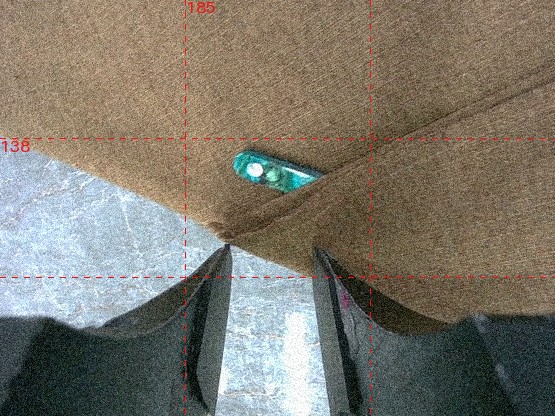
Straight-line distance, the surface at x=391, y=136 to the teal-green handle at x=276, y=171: 50 mm.
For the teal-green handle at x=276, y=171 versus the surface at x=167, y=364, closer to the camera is the surface at x=167, y=364.
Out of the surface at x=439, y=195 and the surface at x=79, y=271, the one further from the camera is the surface at x=79, y=271.
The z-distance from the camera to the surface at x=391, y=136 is 135 mm.
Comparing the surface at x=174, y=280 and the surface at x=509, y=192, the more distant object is the surface at x=174, y=280.
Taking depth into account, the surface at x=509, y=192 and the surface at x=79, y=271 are 262 mm apart.
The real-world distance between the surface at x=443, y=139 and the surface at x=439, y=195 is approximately 21 mm.
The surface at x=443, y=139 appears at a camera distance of 127 mm.
